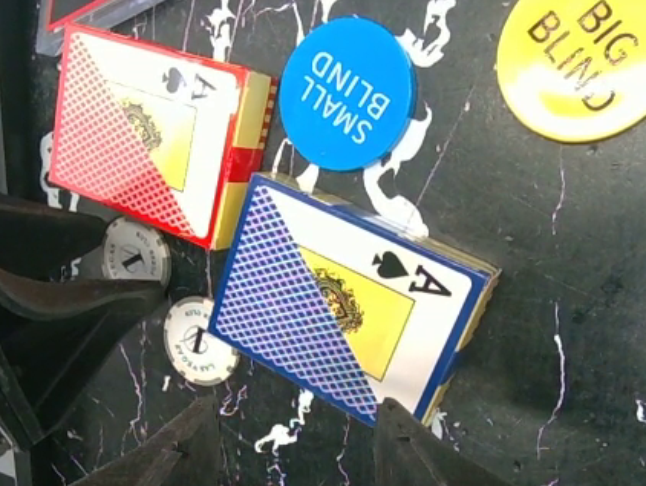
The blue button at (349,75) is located twelve centimetres from the end effector's fingertips.
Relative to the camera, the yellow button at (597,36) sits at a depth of seventeen centimetres.
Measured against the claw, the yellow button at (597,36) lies right.
